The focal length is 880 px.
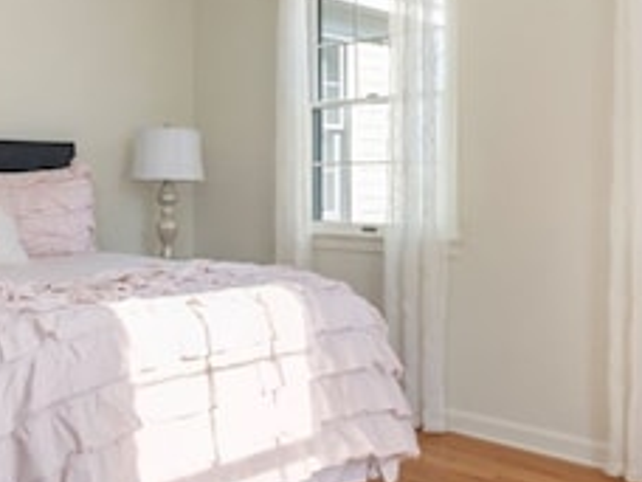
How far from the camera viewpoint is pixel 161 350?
245 centimetres

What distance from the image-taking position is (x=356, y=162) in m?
4.46

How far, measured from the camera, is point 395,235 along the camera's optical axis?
13.4ft

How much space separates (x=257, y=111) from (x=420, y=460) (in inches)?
82.2

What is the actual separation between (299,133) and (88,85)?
1.17m

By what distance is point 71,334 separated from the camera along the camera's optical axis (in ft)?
7.38

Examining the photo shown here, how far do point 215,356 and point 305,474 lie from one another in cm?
53

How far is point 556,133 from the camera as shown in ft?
12.0

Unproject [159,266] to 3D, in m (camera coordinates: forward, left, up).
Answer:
(3.44, 0.65, -0.10)

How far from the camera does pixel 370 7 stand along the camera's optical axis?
442 centimetres

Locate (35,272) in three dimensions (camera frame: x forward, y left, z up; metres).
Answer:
(3.33, 1.12, -0.12)

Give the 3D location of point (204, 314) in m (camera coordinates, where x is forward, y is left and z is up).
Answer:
(2.60, 0.35, -0.21)

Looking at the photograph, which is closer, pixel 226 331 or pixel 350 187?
pixel 226 331

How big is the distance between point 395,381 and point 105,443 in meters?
1.22

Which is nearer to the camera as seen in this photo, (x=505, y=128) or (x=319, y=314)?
(x=319, y=314)

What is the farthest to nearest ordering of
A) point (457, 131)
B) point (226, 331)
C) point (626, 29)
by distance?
point (457, 131)
point (626, 29)
point (226, 331)

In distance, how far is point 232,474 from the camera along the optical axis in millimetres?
2632

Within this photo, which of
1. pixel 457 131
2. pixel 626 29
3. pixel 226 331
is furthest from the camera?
pixel 457 131

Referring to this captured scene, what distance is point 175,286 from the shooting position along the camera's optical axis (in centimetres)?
288

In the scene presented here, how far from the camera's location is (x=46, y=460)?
210 centimetres

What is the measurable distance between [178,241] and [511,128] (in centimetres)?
213

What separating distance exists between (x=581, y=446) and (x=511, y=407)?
32 centimetres

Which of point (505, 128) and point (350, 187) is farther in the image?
point (350, 187)
